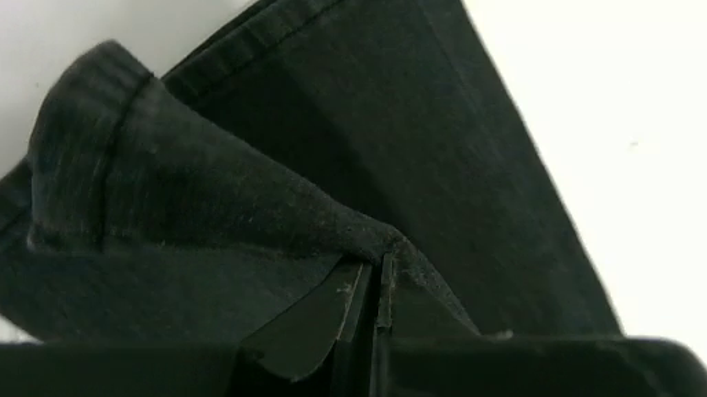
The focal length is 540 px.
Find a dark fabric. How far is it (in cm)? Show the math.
Location: (345, 117)
Edges: (29, 330), (519, 120)
Apparent span = √((519 - 29)² + (330 - 120)²) = 533 px
True span ≈ 23.9 cm
Depth = focal length × true span / apparent span = 540 × 23.9 / 533 = 24.2 cm
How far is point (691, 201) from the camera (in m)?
0.270
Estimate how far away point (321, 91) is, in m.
0.236
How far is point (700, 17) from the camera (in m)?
0.253
